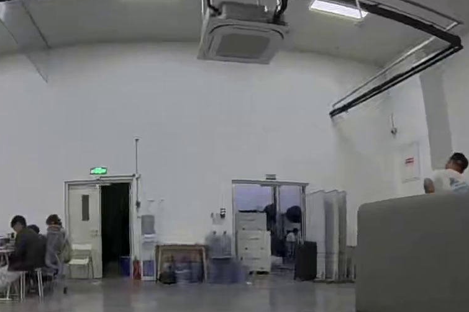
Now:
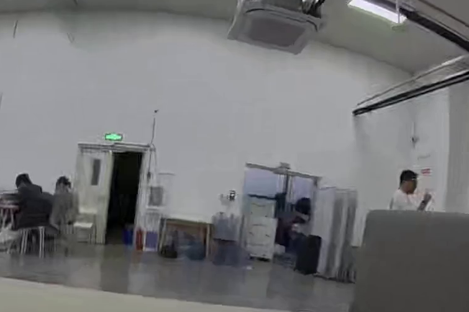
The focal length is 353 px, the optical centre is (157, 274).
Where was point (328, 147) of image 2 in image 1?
[311, 153]
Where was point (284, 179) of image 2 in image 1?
[271, 190]
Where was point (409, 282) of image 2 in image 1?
[409, 268]
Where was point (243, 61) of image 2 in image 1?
[215, 80]
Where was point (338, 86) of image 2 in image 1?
[311, 90]
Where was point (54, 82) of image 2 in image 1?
[34, 124]
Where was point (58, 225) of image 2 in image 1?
[54, 265]
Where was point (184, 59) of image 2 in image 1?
[157, 86]
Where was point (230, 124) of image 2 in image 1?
[211, 143]
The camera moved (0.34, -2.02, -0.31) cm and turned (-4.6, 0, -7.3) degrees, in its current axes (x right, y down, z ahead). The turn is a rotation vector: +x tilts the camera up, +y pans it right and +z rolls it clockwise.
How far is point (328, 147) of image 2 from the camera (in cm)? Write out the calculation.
Same point in image 1: (311, 153)
Lens distortion: too large to triangulate
Estimated depth ~ 685.5 cm
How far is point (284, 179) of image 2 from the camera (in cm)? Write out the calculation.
Same point in image 1: (271, 190)
Lens distortion: too large to triangulate
Estimated depth ~ 733.4 cm
